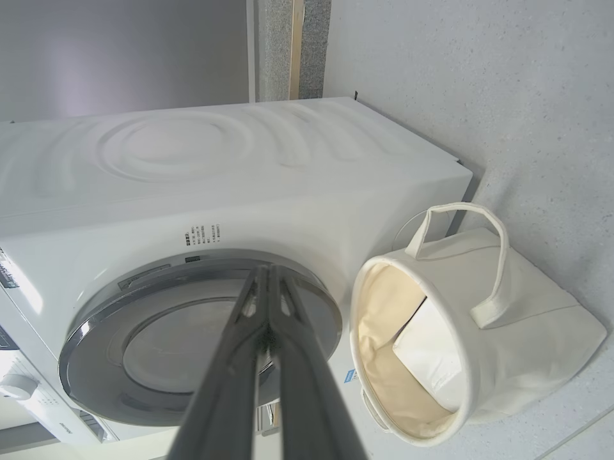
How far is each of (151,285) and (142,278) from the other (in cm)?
2.2

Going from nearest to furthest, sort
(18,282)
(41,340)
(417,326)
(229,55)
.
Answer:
(18,282) → (41,340) → (417,326) → (229,55)

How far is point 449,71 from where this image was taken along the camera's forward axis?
23.03 inches

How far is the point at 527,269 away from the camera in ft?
1.516

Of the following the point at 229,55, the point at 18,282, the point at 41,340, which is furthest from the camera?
the point at 229,55

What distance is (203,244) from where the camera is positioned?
432mm

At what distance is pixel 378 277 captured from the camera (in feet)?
1.870

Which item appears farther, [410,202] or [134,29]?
[134,29]

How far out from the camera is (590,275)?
430 mm

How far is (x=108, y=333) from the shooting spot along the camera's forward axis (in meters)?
0.428

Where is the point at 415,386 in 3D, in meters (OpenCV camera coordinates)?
(0.192, 0.282, 0.588)

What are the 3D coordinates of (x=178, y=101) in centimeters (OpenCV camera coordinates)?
(-48.2, -48.2, 111.8)

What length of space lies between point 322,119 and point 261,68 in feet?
1.894

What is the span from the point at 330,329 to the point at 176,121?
0.496 metres

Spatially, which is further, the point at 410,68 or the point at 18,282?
the point at 410,68

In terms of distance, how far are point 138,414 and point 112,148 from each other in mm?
515

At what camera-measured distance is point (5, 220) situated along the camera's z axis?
1.106 feet

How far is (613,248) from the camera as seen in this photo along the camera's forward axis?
15.84 inches

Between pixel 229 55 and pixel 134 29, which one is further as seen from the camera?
pixel 229 55

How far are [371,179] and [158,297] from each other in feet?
1.150

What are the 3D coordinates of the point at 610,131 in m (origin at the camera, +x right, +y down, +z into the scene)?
(0.348, -0.114, 0.386)

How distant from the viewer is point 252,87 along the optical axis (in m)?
1.196

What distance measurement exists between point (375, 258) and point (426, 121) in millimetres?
343
